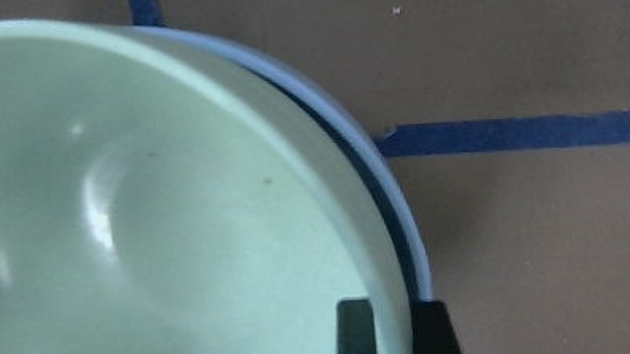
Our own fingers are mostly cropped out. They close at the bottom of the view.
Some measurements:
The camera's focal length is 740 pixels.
**Question:** Relative to where the hand is now, is the green bowl near (96, 238) left or right?
**Answer:** left

**Question:** Compute the distance along the gripper's forward axis from the finger tips to the green bowl near (96, 238).
**Answer:** approximately 52 millimeters

**Question:** How much do I need to move up or down, in my own frame, to center the gripper on the green bowl near (96, 238)?
**Answer:** up: 7 millimeters

